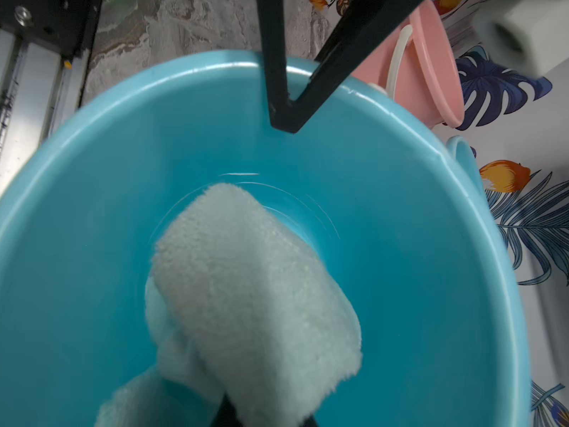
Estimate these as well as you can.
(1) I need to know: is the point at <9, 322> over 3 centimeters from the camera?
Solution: yes
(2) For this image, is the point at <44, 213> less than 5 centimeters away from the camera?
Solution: no
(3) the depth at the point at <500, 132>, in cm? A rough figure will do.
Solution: approx. 61 centimeters
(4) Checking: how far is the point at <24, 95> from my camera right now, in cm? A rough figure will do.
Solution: approx. 19 centimeters
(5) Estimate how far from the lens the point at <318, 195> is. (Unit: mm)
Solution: approx. 186 millimeters
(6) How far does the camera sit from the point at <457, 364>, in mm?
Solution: approx. 126 millimeters
